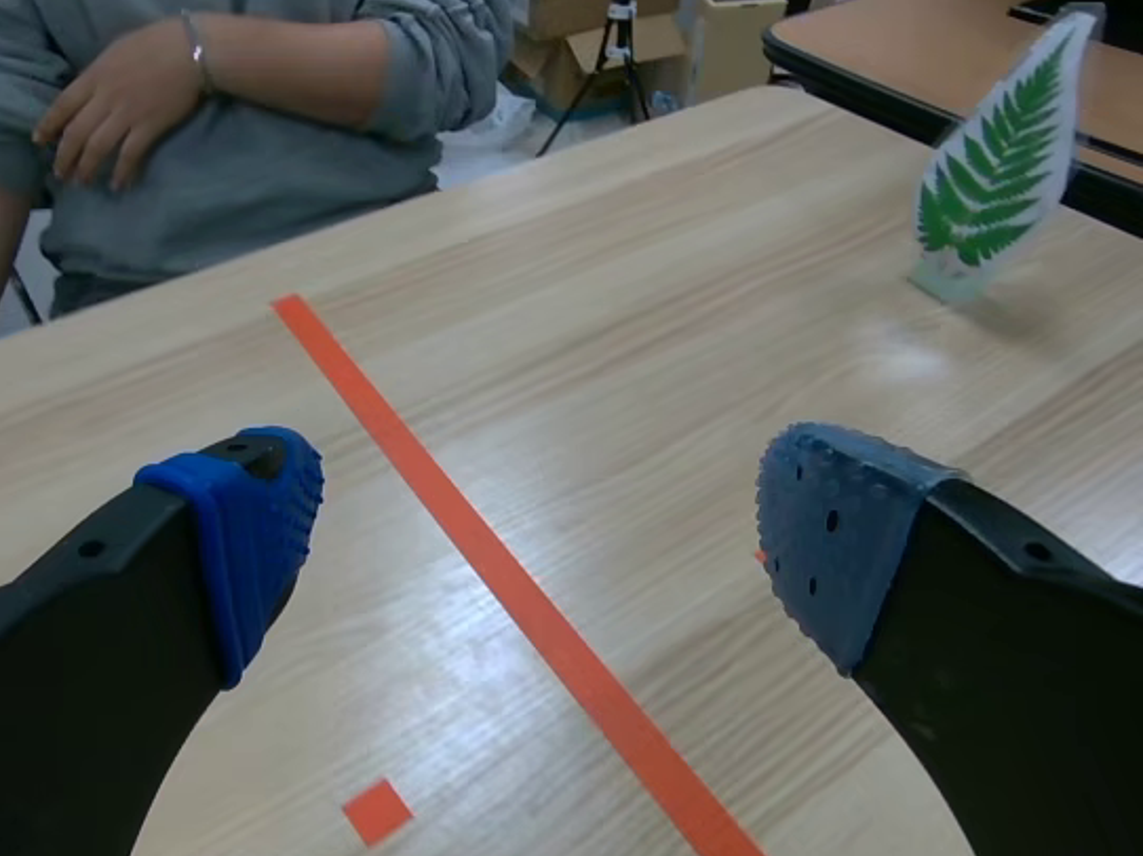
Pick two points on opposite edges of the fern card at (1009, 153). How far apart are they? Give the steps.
Actual size ≈ 7.4 cm
Opposite edges: (969, 117), (1060, 199)
Size in the image = √((1060 - 969)² + (199 - 117)²) = 122 px
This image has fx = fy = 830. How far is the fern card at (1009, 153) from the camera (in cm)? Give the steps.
Distance from the camera = focal length × actual size / size in the image = 830 × 7.4 / 122 = 50.3 cm
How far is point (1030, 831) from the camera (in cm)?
8.4
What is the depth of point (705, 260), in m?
0.576
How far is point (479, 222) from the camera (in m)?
0.613
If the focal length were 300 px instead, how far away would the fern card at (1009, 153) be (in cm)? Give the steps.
Distance from the camera = focal length × actual size / size in the image = 300 × 7.4 / 122 = 18.2 cm
